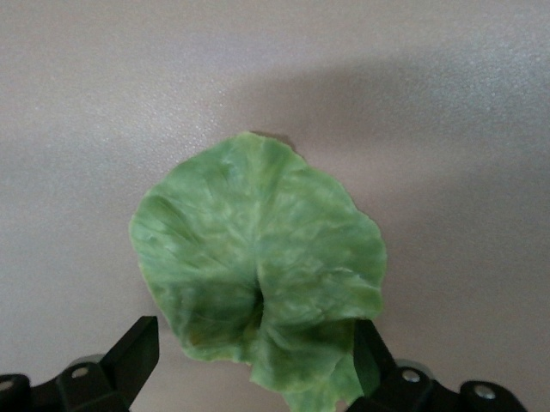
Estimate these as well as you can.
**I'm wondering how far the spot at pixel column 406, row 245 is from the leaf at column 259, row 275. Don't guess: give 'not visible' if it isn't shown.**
roughly 66 mm

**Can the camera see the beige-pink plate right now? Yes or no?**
no

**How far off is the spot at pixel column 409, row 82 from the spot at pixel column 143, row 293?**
roughly 151 mm

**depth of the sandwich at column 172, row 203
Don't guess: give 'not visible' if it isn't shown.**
not visible

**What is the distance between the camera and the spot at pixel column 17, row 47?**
roughly 136 mm

